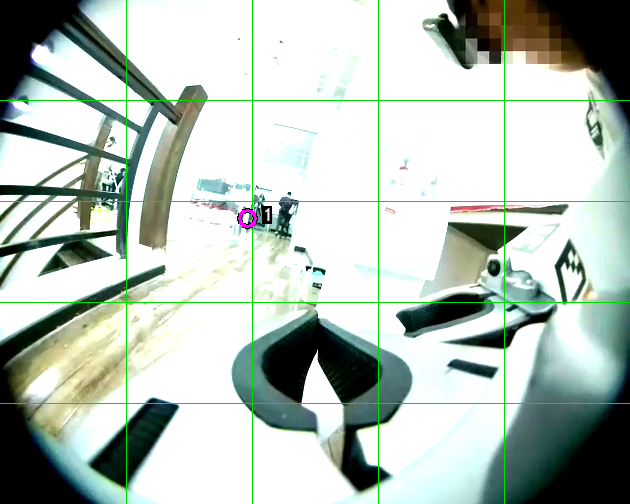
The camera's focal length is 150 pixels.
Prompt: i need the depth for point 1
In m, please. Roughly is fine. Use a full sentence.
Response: Point 1 lies at roughly 2.6 m from the camera.

